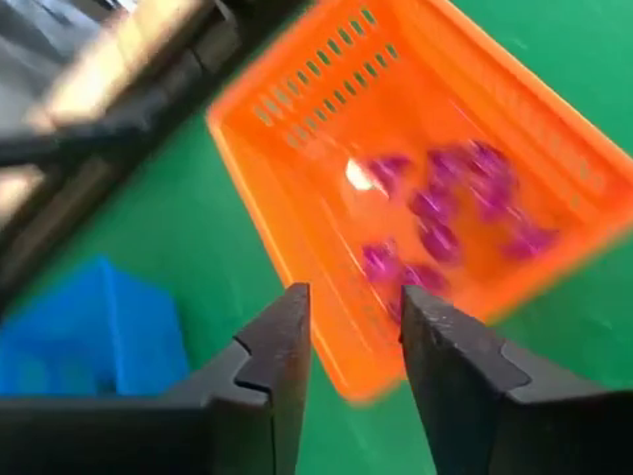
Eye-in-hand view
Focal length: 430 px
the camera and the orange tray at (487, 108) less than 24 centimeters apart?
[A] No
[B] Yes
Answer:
B
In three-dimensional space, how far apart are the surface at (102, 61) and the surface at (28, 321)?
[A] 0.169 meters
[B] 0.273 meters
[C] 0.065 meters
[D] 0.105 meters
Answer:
B
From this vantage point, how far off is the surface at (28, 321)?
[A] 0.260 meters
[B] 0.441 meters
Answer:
A
